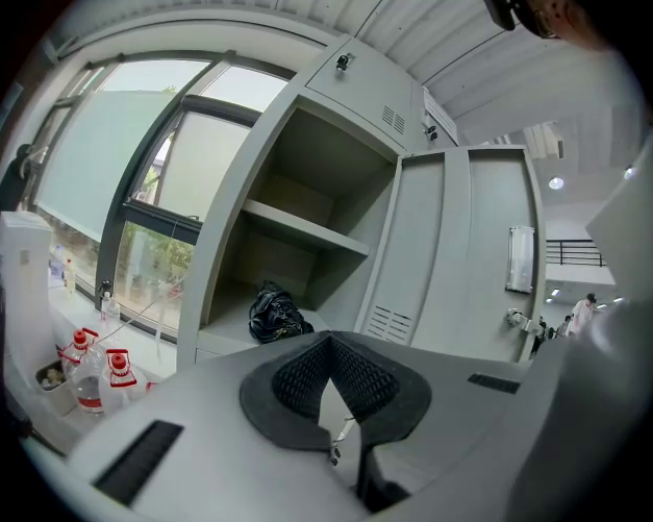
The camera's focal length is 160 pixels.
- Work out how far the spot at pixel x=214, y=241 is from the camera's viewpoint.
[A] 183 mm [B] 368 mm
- [A]
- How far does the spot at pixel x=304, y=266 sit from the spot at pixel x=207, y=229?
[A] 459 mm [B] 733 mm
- [A]
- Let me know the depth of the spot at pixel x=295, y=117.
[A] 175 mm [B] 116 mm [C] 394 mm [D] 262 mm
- [D]
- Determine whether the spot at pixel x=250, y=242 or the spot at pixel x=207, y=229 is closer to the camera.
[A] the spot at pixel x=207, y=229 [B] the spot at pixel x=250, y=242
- [A]
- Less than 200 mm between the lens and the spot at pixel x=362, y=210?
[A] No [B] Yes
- [A]
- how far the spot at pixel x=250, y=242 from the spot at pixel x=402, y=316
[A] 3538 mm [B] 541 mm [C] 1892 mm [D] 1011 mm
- [B]
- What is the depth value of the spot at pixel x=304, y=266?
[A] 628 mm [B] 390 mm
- [A]
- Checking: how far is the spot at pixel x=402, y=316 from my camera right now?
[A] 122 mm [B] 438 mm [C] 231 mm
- [C]
